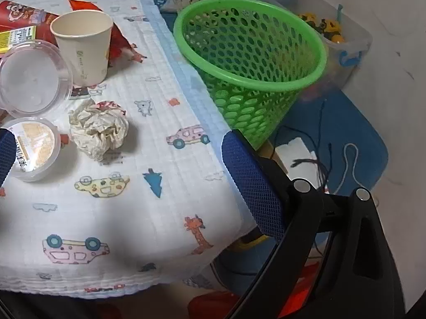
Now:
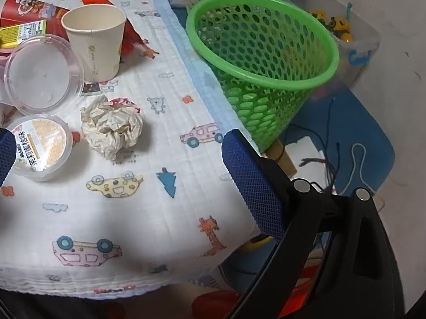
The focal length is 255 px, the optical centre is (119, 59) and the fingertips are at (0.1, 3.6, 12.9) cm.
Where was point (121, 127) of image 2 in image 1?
[107, 129]
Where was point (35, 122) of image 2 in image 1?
[25, 125]
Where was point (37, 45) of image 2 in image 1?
[27, 50]
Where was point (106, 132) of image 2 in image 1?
[93, 134]
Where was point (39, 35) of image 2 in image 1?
[28, 41]
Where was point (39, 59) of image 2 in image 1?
[29, 64]
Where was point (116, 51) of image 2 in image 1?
[104, 56]
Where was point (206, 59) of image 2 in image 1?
[193, 63]
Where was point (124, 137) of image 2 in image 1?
[110, 138]
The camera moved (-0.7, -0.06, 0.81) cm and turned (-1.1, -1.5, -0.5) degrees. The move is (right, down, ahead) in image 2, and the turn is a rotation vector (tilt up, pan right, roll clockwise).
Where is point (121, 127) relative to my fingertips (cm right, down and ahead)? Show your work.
Same point in image 1: (107, 129)
Lens distortion: small
With the camera's turn undone = (107, 129) rotated by (1.1, 1.5, 0.5) degrees = (113, 124)
Shift in x = 113 - 121 = -8 px, too small to triangulate
Depth by eye ≈ 21.8 cm
Right of the camera ≈ 0.2 cm
Down from the camera ≈ 6.0 cm
From the fingertips = (right, down, depth) - fingertips = (0.2, 6.0, 21.8) - (0.1, 3.6, 12.9) = (0.1, 2.4, 8.9) cm
Is that point where the fingertips would close? no
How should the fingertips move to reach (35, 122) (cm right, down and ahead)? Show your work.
Same point in image 1: (25, 125)
Lens distortion: small
With the camera's turn undone = (25, 125) rotated by (1.1, 1.5, 0.5) degrees = (32, 118)
Shift in y = 118 - 122 = -4 px, too small to triangulate
Depth by eye ≈ 22.9 cm
Right of the camera ≈ -8.0 cm
Down from the camera ≈ 6.0 cm
From the fingertips = (right, down, depth) - fingertips = (-8.0, 6.0, 22.9) - (0.1, 3.6, 12.9) = (-8.1, 2.4, 10.0) cm
Is that point where the fingertips would close? no
